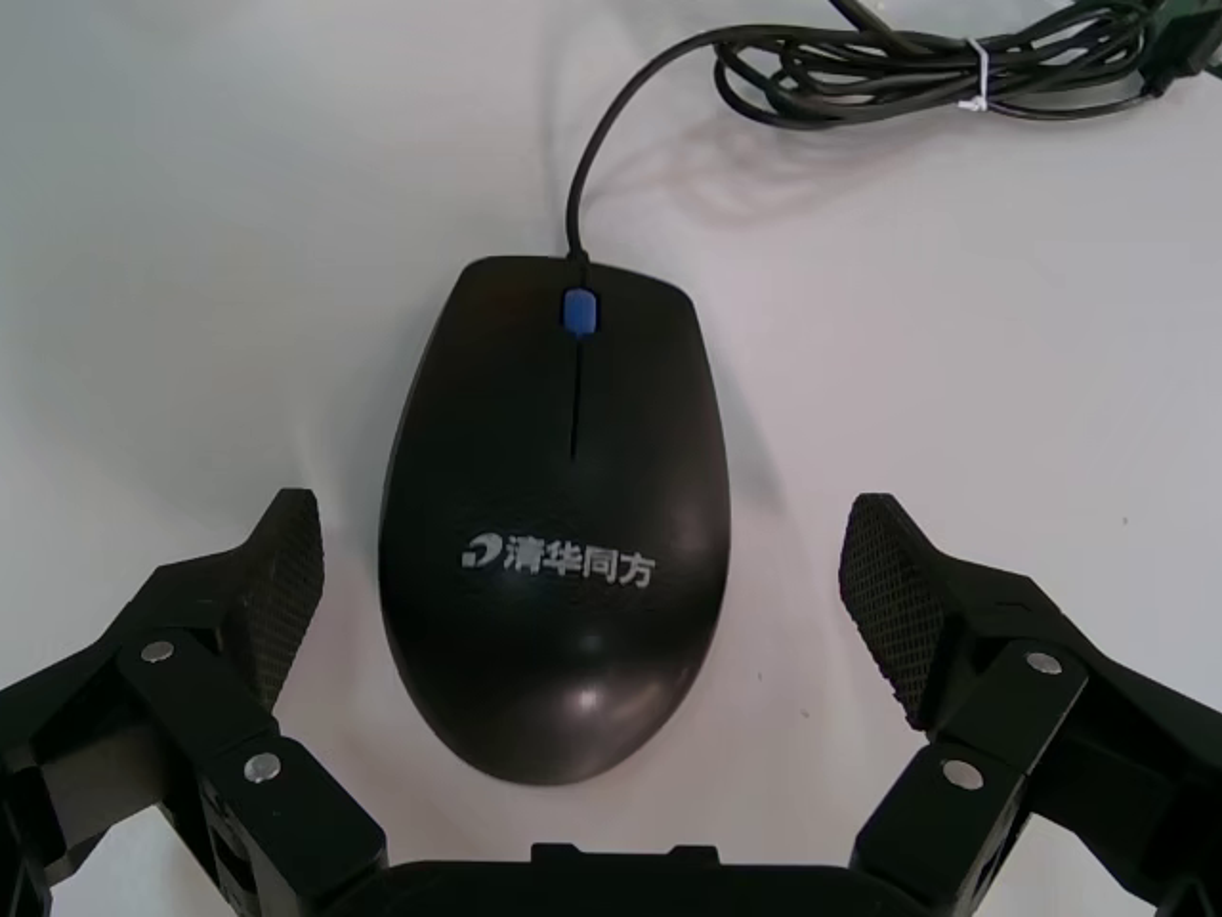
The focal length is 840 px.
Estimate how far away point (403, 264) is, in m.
0.204
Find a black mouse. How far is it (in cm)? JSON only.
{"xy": [558, 472], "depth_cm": 14.8}
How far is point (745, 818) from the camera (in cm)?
15.7
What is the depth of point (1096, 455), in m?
0.209
